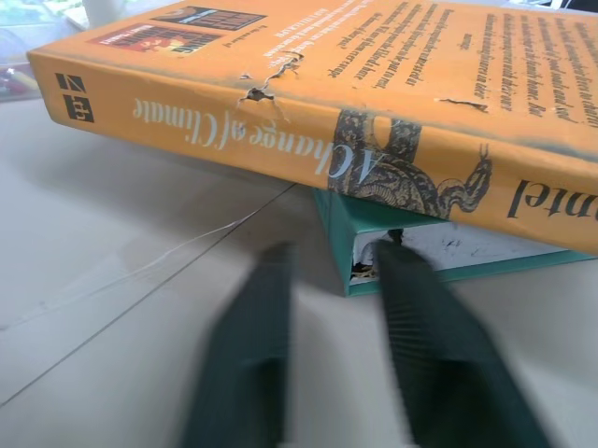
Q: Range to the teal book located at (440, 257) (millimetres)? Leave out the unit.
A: 118
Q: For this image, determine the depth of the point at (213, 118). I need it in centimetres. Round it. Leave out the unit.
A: 11
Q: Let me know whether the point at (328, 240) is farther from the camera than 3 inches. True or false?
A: true
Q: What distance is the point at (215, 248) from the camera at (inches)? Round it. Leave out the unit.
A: 5
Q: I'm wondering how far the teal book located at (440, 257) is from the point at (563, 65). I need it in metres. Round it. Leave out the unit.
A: 0.09
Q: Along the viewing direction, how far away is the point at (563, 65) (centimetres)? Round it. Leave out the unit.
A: 13
